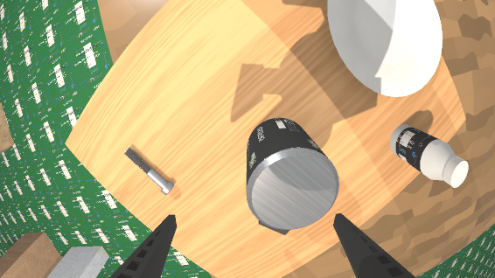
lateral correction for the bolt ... Left.
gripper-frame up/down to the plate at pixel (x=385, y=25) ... Up 6in.
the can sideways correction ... Right 1in.
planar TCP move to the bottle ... Right 7in; up 1in.
